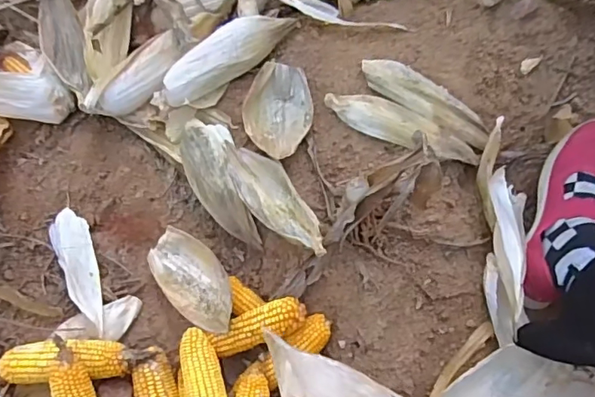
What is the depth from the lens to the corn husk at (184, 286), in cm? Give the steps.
Edges: (160, 237), (228, 328)
Real span across the view ≈ 15.8 cm
Span in pixels = √((228 − 160)² + (328 − 237)²) = 114 px
Focal length ≈ 510 px
Distance = focal length × real span / span in pixels = 510 × 15.8 / 114 = 70.7 cm
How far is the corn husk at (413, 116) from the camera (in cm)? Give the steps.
Edges: (325, 96), (479, 157)
Real span across the view ≈ 23.6 cm
Span in pixels = √((479 − 325)² + (157 − 96)²) = 166 px
Distance = focal length × real span / span in pixels = 510 × 23.6 / 166 = 72.5 cm
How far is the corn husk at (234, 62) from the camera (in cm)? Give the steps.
Edges: (167, 105), (296, 19)
Real span across the view ≈ 23.8 cm
Span in pixels = √((296 − 167)² + (105 − 19)²) = 155 px
Distance = focal length × real span / span in pixels = 510 × 23.8 / 155 = 78.3 cm
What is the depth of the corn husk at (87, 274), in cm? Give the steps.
Edges: (69, 208), (79, 336)
Real span across the view ≈ 18.6 cm
Span in pixels = √((79 − 69)² + (336 − 208)²) = 128 px
Distance = focal length × real span / span in pixels = 510 × 18.6 / 128 = 74.1 cm
